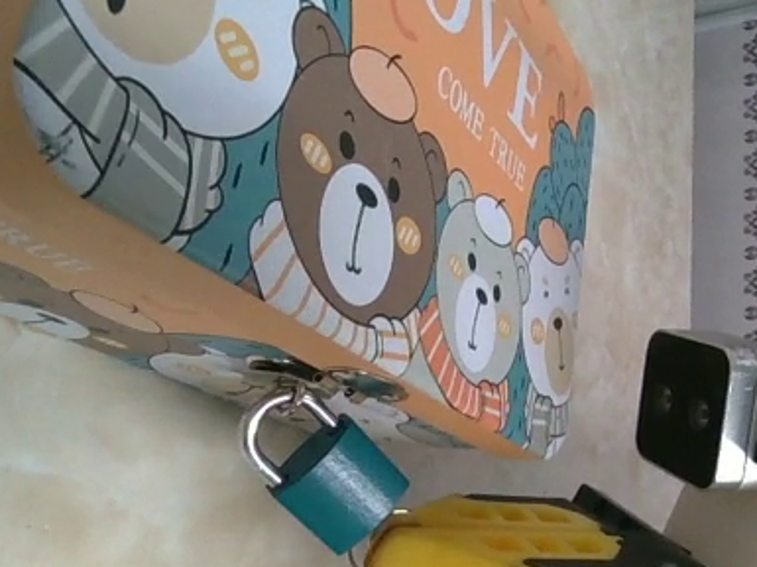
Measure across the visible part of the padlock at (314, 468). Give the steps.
Actual span ≈ 2.4 cm
Opposite edges: (280, 503), (356, 426)
Span in pixels = √((356 - 280)² + (503 - 426)²) = 108 px
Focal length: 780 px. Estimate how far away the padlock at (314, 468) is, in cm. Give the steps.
Depth = focal length × actual span / span in pixels = 780 × 2.4 / 108 = 17.3 cm
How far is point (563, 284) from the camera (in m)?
0.23
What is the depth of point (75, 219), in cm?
9.9
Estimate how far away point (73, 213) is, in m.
0.10
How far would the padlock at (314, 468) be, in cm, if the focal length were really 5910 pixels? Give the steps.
Depth = focal length × actual span / span in pixels = 5910 × 2.4 / 108 = 131.3 cm
